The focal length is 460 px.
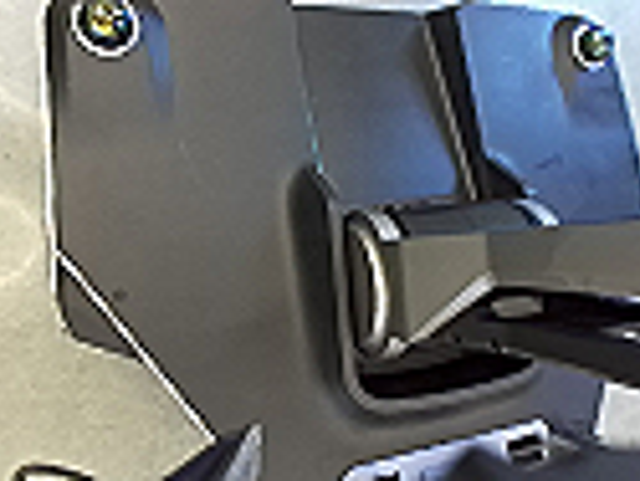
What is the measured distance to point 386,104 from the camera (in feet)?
1.681

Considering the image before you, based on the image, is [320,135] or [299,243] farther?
[320,135]

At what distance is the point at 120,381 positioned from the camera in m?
0.671

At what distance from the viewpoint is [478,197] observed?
50.8 centimetres

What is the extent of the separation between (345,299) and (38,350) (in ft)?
1.653

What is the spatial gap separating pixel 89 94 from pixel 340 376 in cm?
31.7

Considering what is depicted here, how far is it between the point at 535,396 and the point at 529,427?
31 millimetres

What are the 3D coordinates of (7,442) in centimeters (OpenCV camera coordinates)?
(-42.7, 27.7, 63.6)

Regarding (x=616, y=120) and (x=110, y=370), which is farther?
(x=110, y=370)

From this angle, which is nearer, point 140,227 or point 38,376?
point 140,227

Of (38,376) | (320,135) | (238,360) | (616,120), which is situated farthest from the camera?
(38,376)

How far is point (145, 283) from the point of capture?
38.1cm

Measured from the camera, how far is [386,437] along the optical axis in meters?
0.412

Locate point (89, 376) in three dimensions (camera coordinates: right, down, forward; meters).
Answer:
(-0.328, 0.193, 0.663)

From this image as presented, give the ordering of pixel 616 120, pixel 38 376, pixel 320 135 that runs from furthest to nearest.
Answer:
1. pixel 38 376
2. pixel 616 120
3. pixel 320 135

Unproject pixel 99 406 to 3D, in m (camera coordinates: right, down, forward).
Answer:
(-0.313, 0.237, 0.661)

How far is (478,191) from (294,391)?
0.291 metres

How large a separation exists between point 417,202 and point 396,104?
0.370ft

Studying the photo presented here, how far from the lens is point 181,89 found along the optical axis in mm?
412

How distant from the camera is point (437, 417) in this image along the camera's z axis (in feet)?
1.415

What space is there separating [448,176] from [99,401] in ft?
1.854

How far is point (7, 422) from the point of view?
2.093ft

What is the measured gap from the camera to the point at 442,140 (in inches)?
20.67
